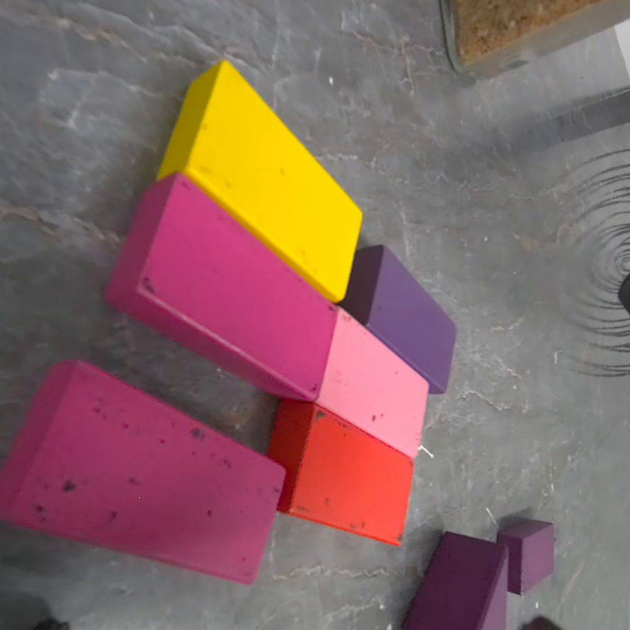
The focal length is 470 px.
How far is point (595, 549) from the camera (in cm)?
44.2
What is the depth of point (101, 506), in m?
0.089
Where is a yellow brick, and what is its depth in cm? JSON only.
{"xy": [235, 149], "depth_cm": 11.5}
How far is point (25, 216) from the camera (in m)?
0.094
